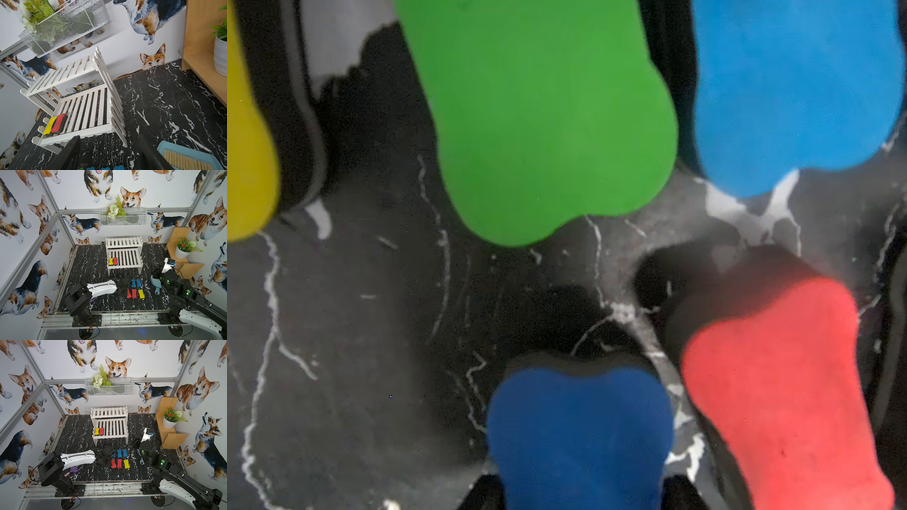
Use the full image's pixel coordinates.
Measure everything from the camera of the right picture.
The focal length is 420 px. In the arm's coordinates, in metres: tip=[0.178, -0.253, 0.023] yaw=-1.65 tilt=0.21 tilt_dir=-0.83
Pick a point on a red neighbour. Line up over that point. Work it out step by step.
Red neighbour: at (787, 413)
Spot straight below the gripper: (588, 498)
Offset right in the picture: about 0.043 m
Offset up in the picture: about 0.019 m
Picture right, in the arm's axes = (cos(yaw), sin(yaw)) = (cos(-1.65), sin(-1.65)) = (-0.079, -0.997)
Picture up, in the arm's axes = (-sin(yaw), cos(yaw)) = (0.997, -0.079)
Move = offset right * picture right + offset up * picture up = 0.043 * (-0.079, -0.997) + 0.019 * (0.997, -0.079) = (0.016, -0.044) m
New position = tip + move = (0.178, -0.253) + (0.016, -0.044) = (0.194, -0.297) m
Distance to move = sqrt(0.016^2 + (-0.044)^2) = 0.047 m
Lined up already (within 0.02 m)? 0.047 >= 0.02, so no
